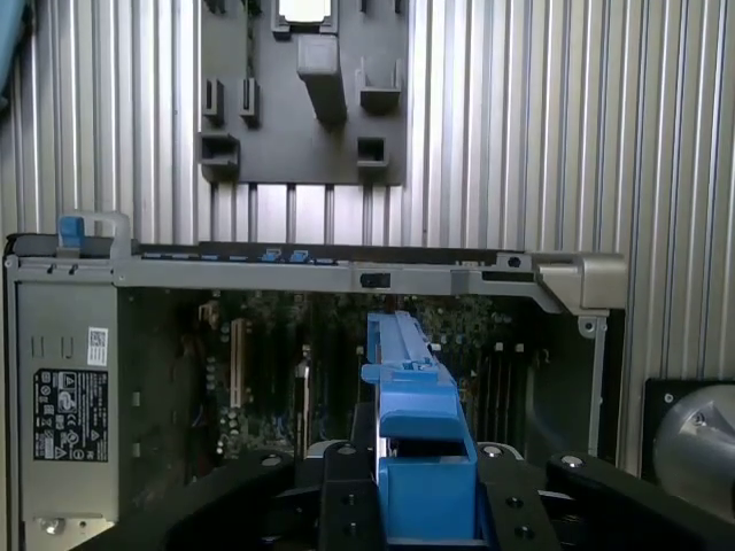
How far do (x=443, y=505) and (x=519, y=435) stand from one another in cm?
40.1

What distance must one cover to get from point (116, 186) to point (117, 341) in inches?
8.70

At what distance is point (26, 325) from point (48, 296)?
1.00 inches

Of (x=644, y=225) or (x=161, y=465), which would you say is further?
(x=644, y=225)

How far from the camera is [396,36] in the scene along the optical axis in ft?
1.479

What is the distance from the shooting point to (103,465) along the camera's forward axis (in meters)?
0.312

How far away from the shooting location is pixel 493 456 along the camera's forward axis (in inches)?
4.38

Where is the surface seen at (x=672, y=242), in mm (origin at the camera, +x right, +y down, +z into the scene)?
(319, -41, 470)

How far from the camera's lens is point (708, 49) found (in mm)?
465

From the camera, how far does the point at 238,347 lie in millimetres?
449

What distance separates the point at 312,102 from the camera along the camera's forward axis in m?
0.391

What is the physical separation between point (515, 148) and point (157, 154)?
1.191 ft

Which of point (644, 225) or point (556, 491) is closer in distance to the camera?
point (556, 491)

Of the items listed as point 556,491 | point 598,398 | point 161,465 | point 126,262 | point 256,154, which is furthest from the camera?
point 256,154

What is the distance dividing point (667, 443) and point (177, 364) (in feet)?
1.645

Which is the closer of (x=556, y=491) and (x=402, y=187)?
(x=556, y=491)

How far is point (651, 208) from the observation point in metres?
0.467

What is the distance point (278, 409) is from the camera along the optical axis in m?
0.460

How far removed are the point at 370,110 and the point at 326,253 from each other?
15.0 cm

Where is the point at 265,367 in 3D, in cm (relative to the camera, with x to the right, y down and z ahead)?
(-10.2, 8.6, 45.7)

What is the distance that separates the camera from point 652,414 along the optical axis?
19.23 inches

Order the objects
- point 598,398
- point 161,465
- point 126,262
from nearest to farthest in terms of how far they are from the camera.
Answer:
point 126,262 < point 598,398 < point 161,465

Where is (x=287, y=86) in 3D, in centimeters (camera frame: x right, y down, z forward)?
(-7.9, -19.5, 45.1)
